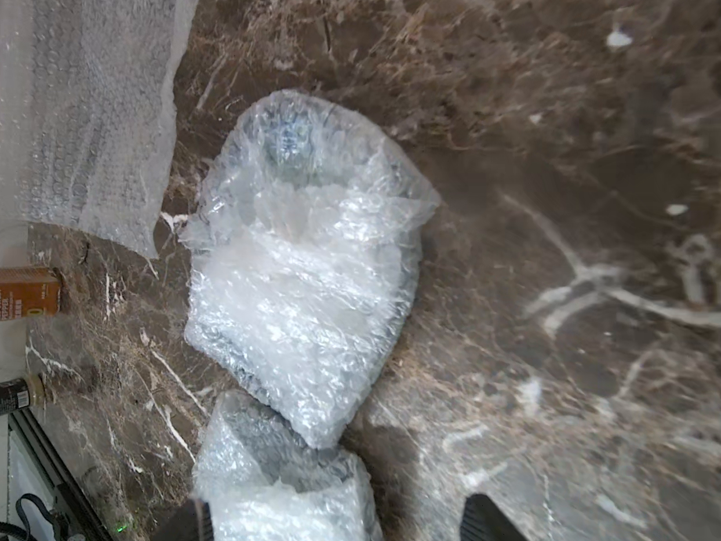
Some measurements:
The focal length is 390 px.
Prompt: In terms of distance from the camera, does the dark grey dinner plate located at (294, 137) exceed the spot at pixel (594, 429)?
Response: Yes.

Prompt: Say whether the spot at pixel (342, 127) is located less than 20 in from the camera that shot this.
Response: Yes.

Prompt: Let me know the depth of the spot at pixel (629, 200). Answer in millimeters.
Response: 141 mm.

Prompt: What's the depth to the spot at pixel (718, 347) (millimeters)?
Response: 129 mm.

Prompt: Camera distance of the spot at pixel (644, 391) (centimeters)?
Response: 13.9 cm.

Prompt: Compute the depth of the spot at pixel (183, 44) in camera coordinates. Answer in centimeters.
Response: 27.4 cm.

